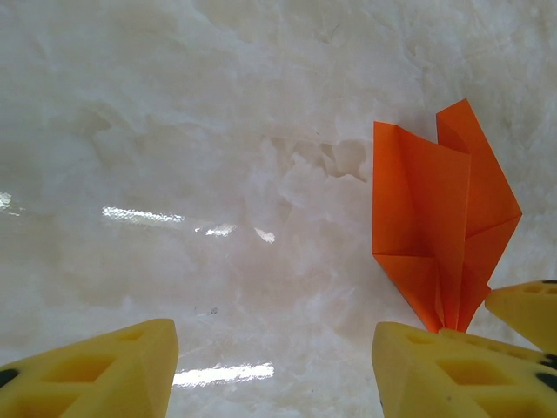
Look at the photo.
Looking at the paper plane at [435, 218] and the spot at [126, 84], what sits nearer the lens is the spot at [126, 84].
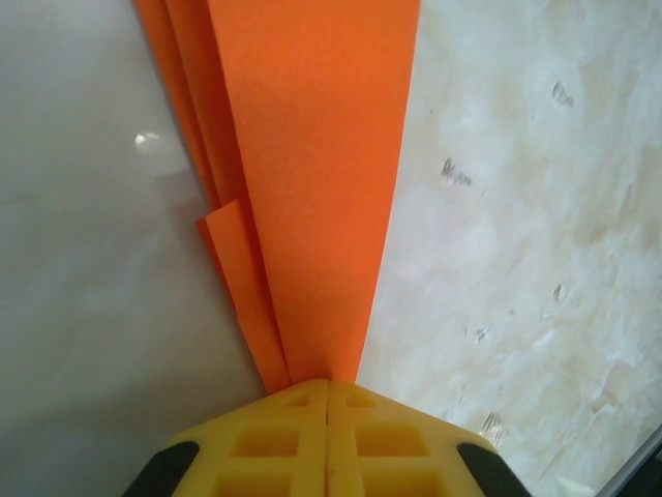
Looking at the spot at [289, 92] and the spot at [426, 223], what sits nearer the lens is the spot at [289, 92].
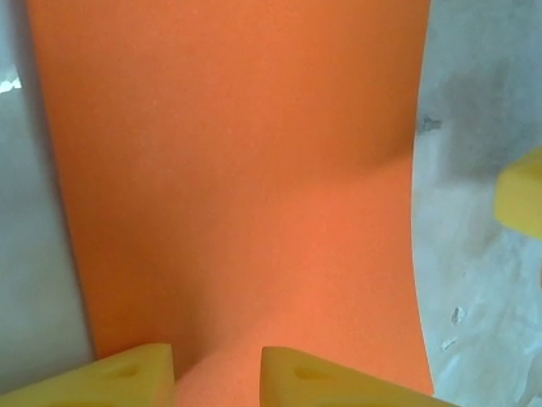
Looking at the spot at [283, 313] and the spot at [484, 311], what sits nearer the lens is the spot at [283, 313].
